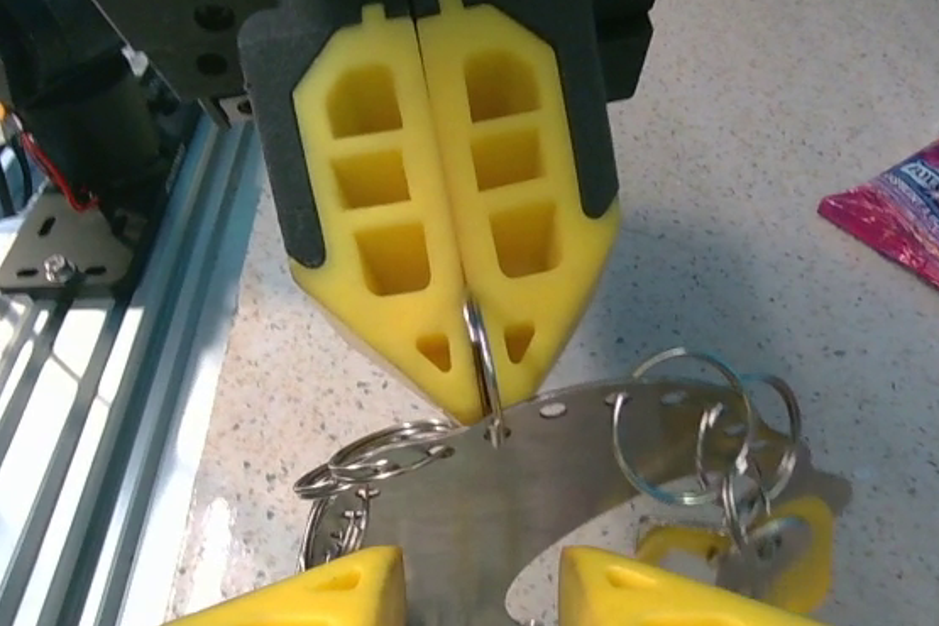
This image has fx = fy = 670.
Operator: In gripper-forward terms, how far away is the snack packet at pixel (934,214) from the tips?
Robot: Close to 26.5 cm.
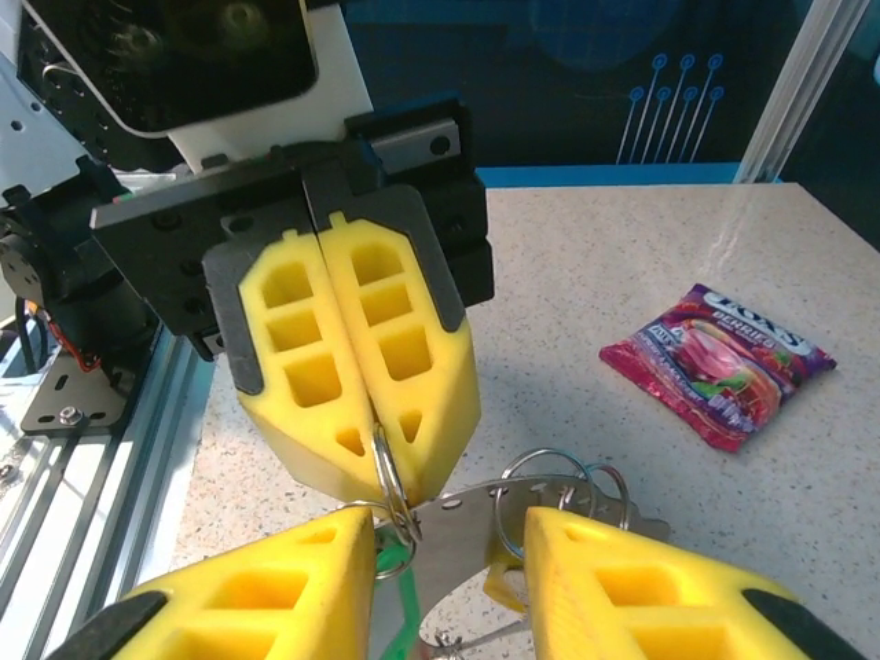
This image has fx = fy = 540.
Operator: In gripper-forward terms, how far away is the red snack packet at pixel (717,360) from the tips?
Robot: Close to 30.7 cm.
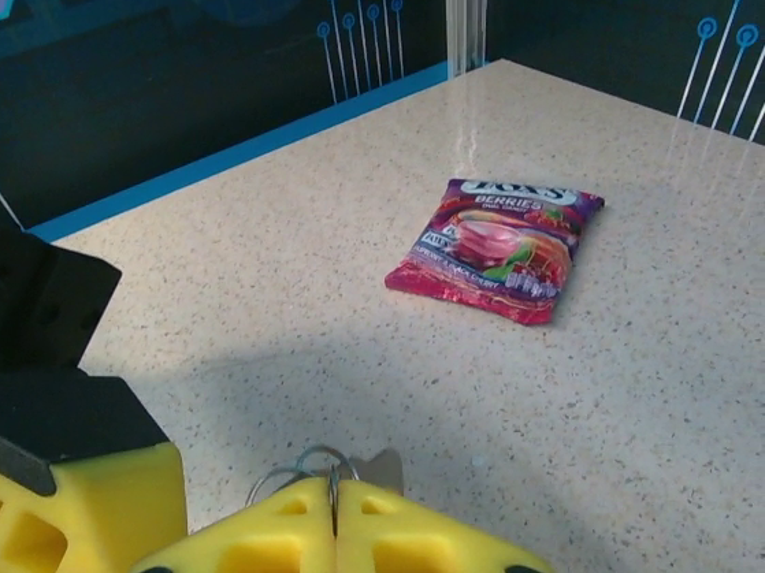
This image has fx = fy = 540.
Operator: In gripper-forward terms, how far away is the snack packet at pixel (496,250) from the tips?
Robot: Close to 31.7 cm.
